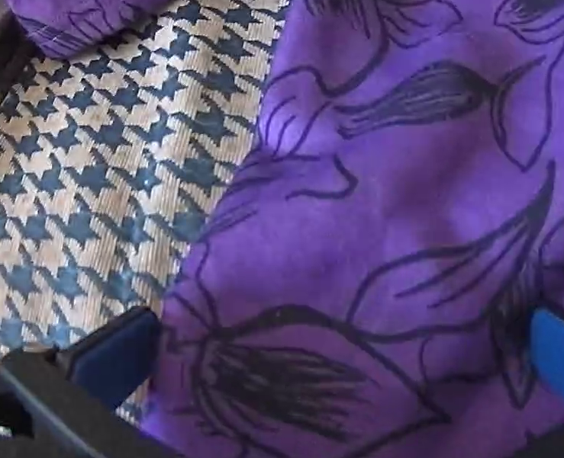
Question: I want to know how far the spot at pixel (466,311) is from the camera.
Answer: 13.8cm

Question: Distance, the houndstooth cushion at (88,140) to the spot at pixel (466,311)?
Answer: 16.4cm

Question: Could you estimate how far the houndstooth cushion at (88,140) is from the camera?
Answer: 22.5cm

